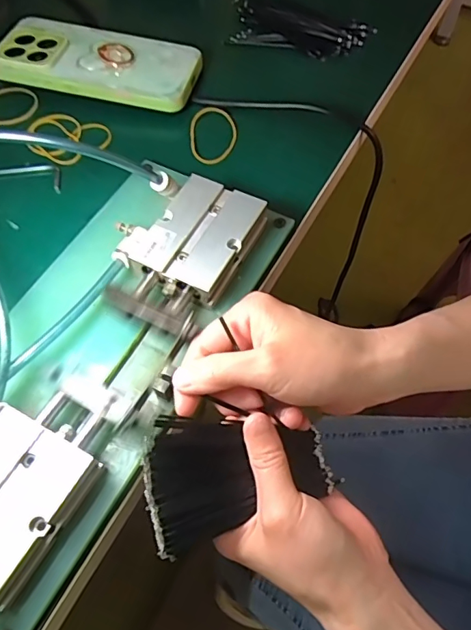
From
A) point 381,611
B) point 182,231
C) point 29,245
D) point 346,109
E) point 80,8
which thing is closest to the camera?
point 381,611

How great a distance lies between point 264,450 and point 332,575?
2.64 inches

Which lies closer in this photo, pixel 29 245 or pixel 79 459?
pixel 79 459

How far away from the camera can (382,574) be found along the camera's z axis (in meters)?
0.238

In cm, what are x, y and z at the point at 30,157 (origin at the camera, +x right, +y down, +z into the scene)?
(-15.1, -11.5, 37.4)

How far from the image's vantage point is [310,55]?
416 millimetres

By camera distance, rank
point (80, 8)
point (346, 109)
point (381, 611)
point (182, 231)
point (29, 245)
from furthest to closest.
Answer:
point (80, 8)
point (346, 109)
point (29, 245)
point (182, 231)
point (381, 611)

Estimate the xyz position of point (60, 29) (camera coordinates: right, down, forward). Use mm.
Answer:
(-141, -230, 413)

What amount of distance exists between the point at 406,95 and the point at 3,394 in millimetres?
1837

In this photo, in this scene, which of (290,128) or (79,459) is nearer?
(79,459)

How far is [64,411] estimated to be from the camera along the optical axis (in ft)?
0.871

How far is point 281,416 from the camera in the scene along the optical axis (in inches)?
10.00

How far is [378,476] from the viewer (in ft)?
1.412

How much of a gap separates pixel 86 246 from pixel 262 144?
6.49 inches

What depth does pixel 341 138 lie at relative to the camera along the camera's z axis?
37.7 centimetres

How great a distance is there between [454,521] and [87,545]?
334mm

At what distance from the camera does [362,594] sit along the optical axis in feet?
0.749

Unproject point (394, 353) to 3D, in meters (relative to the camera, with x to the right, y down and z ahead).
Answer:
(0.083, 0.020, 0.248)

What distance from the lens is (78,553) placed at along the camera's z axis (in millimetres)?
235

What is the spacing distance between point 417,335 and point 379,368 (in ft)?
0.102

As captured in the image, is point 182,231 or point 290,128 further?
point 290,128

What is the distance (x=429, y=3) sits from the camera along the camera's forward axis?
570 millimetres

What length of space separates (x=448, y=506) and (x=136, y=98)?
431 mm
